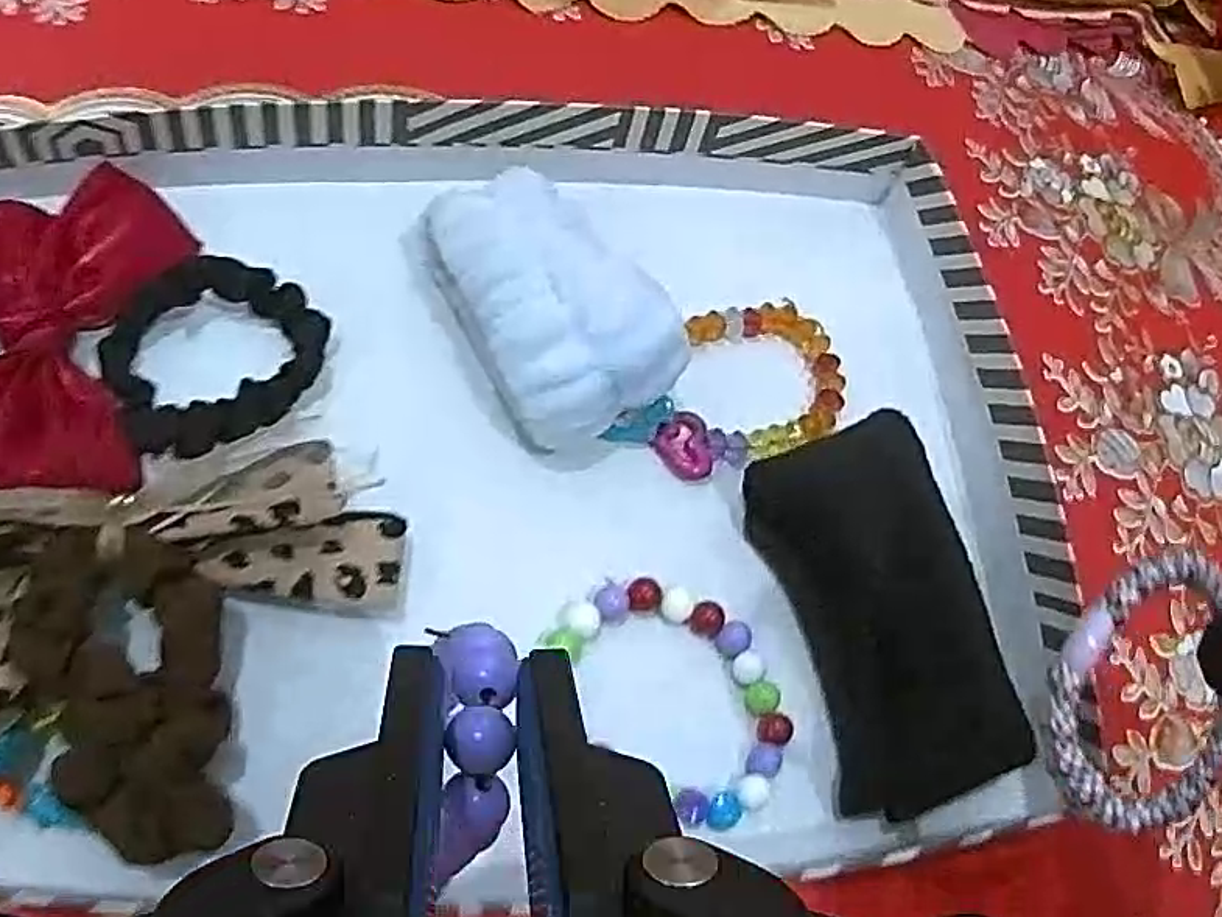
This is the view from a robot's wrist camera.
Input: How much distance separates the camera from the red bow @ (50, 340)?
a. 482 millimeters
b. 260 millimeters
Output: b
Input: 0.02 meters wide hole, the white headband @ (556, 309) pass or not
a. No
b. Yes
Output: a
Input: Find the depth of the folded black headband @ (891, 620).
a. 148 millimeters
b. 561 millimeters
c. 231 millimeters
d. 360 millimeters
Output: c
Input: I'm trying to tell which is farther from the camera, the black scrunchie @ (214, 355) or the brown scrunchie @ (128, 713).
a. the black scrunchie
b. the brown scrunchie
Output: a
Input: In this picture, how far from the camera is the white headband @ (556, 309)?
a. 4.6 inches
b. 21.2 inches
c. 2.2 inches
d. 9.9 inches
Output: d
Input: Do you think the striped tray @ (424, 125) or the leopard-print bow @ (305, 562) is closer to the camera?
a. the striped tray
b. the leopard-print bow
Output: b
